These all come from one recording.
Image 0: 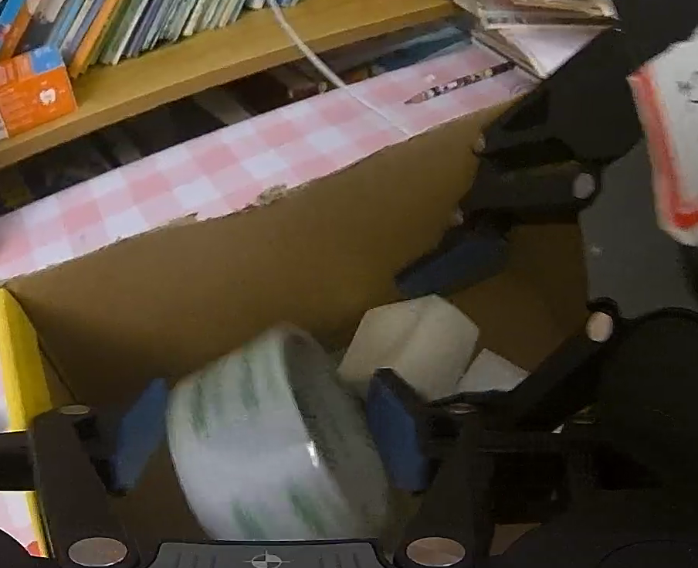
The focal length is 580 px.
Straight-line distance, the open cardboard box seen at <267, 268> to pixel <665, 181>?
16.8 centimeters
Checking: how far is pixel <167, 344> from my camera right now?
21.6 centimeters
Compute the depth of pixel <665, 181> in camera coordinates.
6.8 centimeters
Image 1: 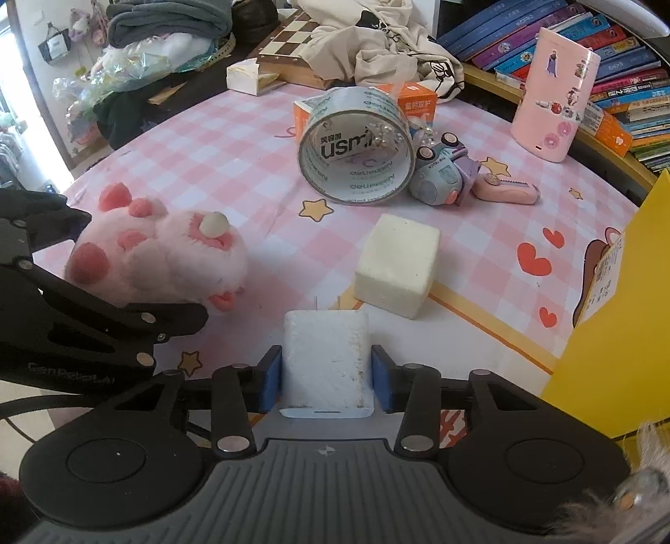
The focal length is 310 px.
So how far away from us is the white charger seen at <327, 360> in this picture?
13.1 centimeters
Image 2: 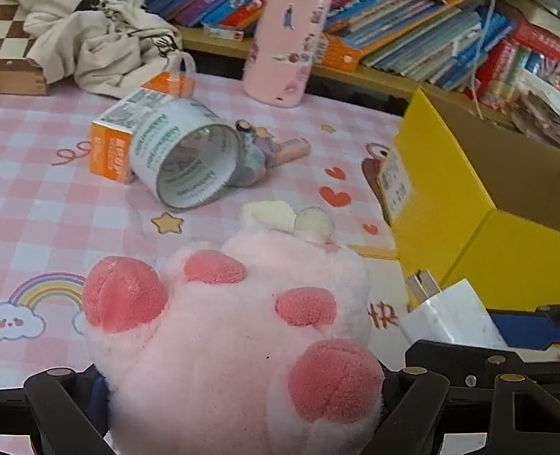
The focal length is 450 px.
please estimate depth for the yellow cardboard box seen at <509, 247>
29.8 centimeters
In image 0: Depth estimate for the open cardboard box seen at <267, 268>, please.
21.8 centimeters
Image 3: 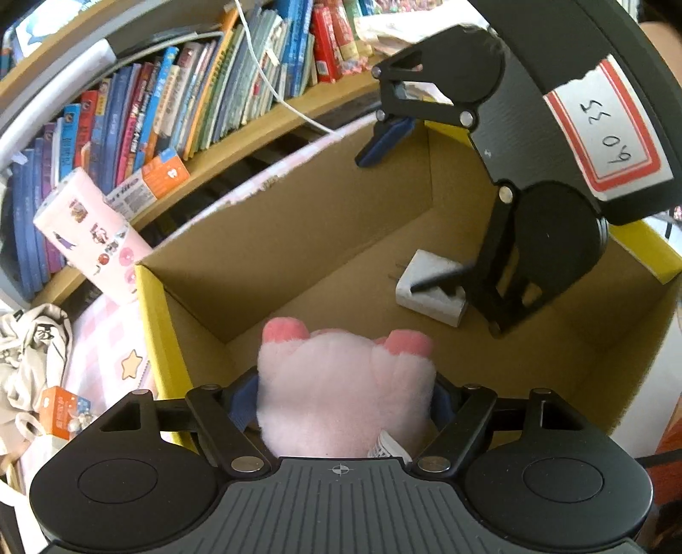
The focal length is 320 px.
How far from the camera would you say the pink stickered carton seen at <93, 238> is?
25.9 centimeters
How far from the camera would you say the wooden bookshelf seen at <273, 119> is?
42.7 centimeters
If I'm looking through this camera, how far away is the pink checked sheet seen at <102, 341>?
31.3 centimeters
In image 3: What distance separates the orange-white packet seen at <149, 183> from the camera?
35.4 centimeters
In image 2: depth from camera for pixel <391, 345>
32.5 centimeters
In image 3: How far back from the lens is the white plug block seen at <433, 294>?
22.2 centimeters
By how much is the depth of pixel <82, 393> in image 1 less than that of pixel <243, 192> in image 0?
30.2 centimeters
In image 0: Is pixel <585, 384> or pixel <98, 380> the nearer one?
pixel <585, 384>
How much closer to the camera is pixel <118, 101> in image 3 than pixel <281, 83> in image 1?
10.9 centimeters
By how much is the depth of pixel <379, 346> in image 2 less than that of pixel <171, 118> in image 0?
15.2 centimeters
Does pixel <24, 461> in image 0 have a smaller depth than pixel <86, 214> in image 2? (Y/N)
Y
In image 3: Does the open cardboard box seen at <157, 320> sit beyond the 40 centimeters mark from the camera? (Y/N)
N
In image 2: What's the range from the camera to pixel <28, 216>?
31.6 centimeters
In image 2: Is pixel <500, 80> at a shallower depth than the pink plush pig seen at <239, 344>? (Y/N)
N
